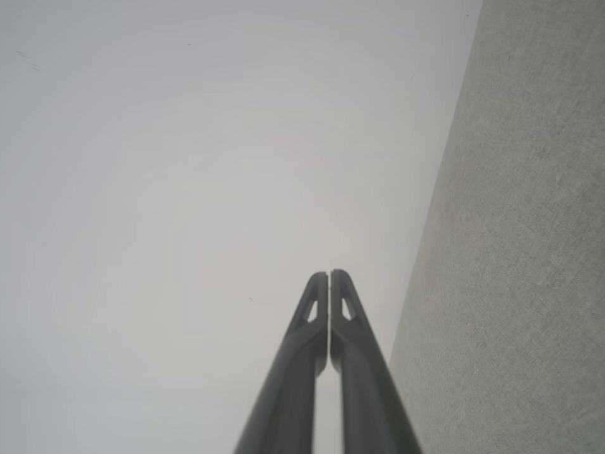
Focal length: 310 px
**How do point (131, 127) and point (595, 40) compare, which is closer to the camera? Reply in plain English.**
Point (595, 40) is in front.

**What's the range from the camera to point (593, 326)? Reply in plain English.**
Maybe 14.2 cm.

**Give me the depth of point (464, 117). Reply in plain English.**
Its depth is about 31.1 cm.

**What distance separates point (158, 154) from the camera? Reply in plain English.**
53.2 cm from the camera.

